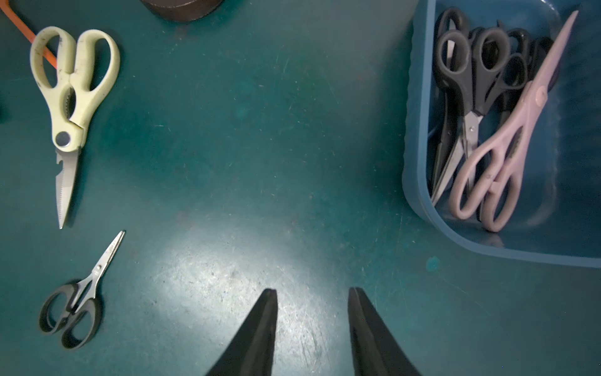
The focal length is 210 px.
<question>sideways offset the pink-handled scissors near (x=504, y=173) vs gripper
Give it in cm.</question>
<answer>Estimate: 17.4 cm to the right.</answer>
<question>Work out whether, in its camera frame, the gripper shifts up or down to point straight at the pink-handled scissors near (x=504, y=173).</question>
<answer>Move the hand up.</answer>
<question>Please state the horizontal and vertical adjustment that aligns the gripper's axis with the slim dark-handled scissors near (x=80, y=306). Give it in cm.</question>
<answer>The sideways and vertical offset from the gripper's axis to the slim dark-handled scissors near (x=80, y=306) is 23.0 cm to the left and 11.0 cm down.</answer>
